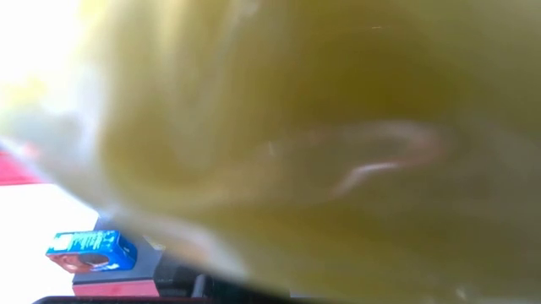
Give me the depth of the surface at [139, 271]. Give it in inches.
Roughly 23.8 inches
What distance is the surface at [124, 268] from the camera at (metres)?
Roughly 0.605 metres
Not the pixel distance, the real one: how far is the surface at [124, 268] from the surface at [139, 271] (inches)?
Roughly 1.4 inches
